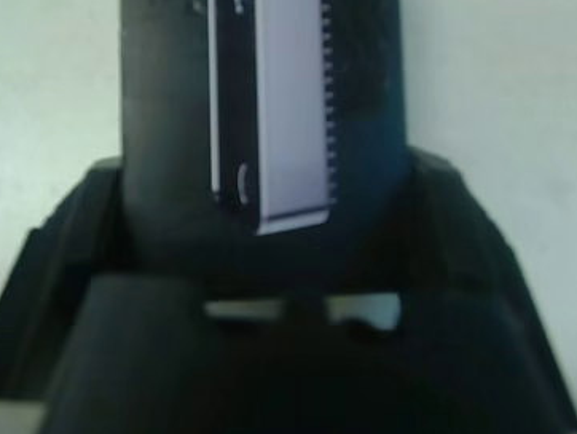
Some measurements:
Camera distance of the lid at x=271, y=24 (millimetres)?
88mm

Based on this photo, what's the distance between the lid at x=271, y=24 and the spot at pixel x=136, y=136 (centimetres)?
3.4cm

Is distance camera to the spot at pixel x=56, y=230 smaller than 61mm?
no

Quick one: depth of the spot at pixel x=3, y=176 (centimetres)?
11.6cm

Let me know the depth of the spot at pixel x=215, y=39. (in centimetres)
8.8cm

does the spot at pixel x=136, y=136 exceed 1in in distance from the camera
yes

